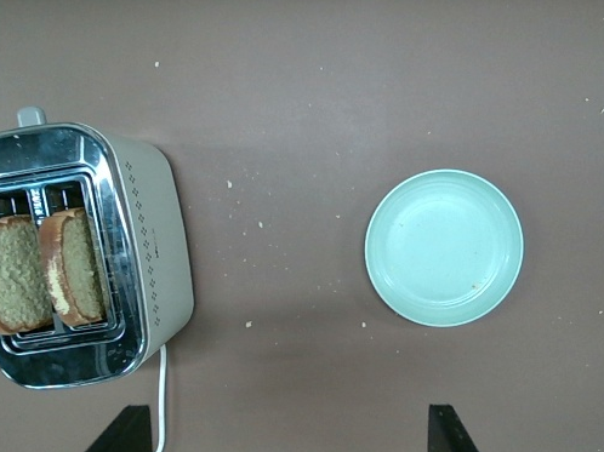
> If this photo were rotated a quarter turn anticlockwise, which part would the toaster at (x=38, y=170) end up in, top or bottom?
bottom
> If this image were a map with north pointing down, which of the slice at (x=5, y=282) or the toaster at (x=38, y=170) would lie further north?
the slice
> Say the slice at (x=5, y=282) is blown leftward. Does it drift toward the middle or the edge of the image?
the edge
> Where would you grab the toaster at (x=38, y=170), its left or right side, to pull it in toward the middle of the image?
right
